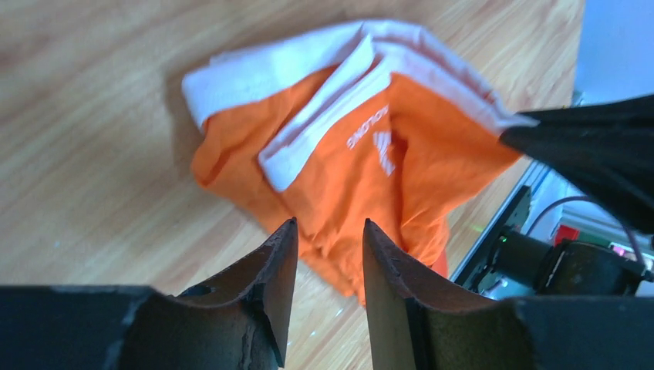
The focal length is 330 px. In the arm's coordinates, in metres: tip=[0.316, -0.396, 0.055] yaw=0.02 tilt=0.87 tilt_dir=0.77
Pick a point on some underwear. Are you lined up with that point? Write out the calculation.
Underwear: pixel (350, 119)
Spot straight below the gripper: (298, 210)
Error right in the picture ≈ 0.041 m
Error up in the picture ≈ 0.041 m
Picture right, in the arm's axes = (cos(yaw), sin(yaw)) = (cos(0.02), sin(0.02)) = (1.000, 0.020)
Picture up, in the arm's axes = (-sin(yaw), cos(yaw)) = (-0.020, 1.000)
Move = error right · picture right + error up · picture up = 0.041 · (1.000, 0.020) + 0.041 · (-0.020, 1.000) = (0.040, 0.042) m
Target = tip + move = (0.316, -0.396) + (0.040, 0.042) = (0.356, -0.354) m
Distance to move = √(0.040² + 0.042²) = 0.058 m
Lined up (within 0.02 m)? 0.058 ≥ 0.02, so no
